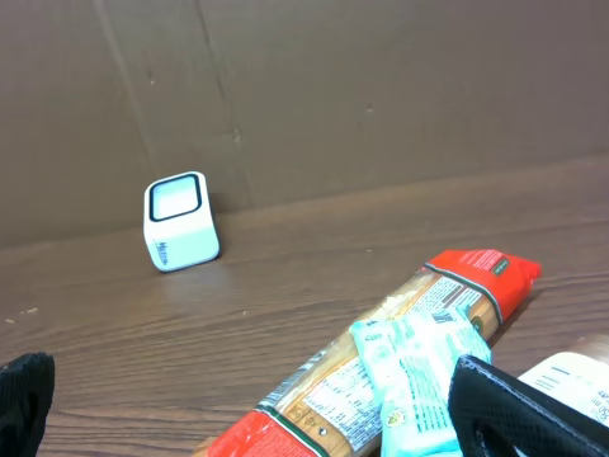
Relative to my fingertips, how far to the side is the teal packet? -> right 10.1 centimetres
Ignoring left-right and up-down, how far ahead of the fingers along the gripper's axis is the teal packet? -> approximately 13.1 centimetres
